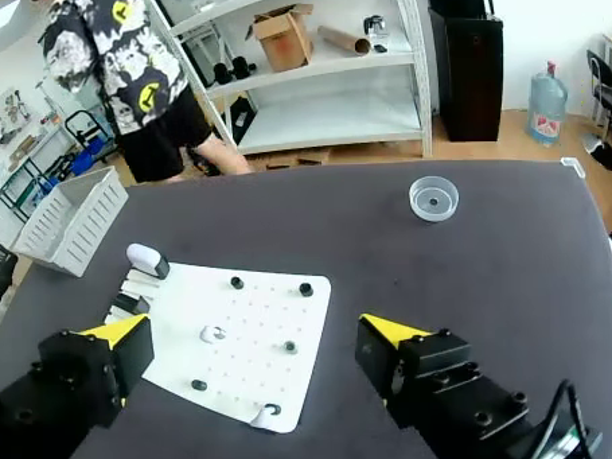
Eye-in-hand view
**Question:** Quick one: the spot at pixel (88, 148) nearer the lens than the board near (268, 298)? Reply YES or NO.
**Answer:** NO

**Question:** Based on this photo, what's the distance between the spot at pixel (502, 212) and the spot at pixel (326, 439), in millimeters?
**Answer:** 307

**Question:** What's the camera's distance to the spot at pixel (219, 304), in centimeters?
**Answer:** 30.4

